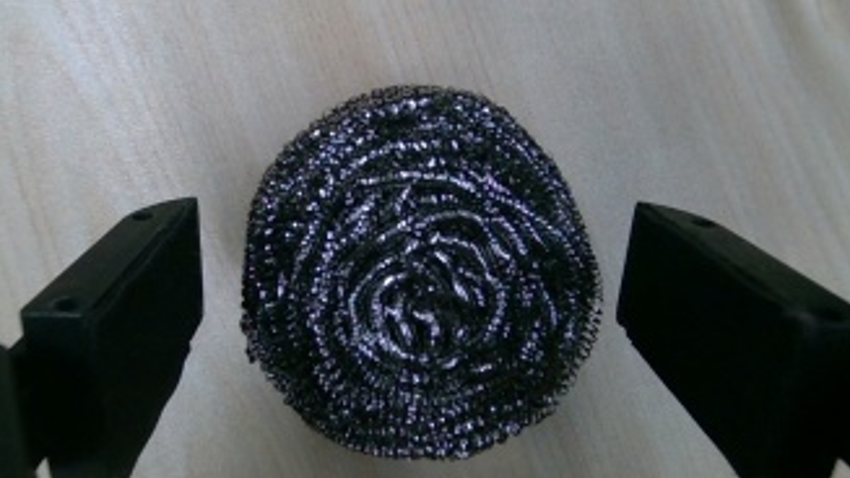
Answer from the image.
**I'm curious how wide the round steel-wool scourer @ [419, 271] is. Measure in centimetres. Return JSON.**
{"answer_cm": 5.5}

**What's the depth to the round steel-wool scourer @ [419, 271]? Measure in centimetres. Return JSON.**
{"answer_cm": 8.3}

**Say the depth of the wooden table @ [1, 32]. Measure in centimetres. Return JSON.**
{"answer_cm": 11.9}

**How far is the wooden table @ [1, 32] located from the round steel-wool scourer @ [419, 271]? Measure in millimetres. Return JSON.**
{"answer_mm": 103}

